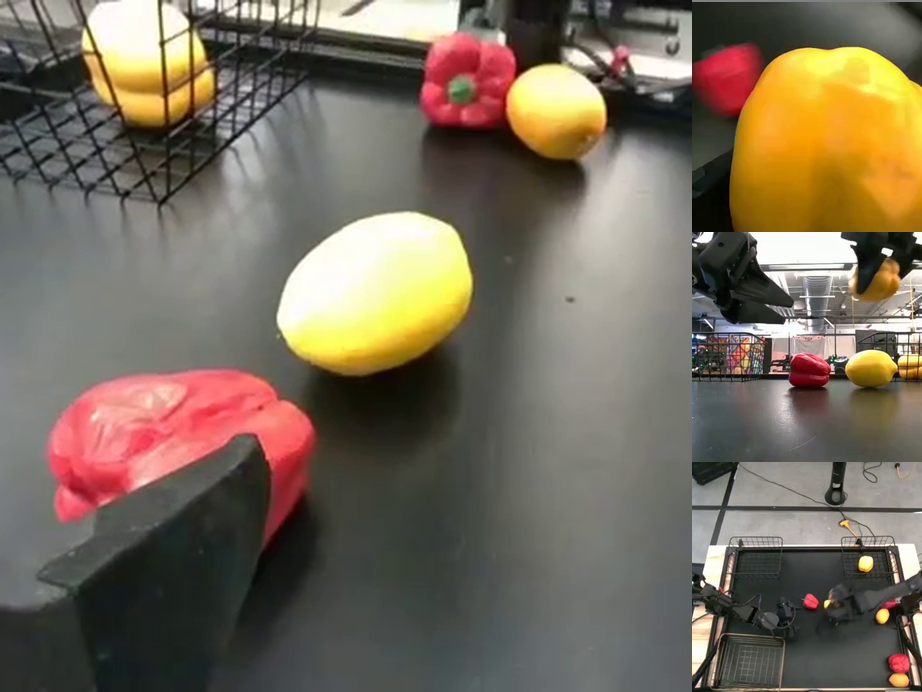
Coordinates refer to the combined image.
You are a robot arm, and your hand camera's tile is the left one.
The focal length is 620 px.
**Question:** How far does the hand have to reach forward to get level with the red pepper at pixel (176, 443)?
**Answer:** 0.063 m

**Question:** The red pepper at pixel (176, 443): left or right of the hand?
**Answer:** left

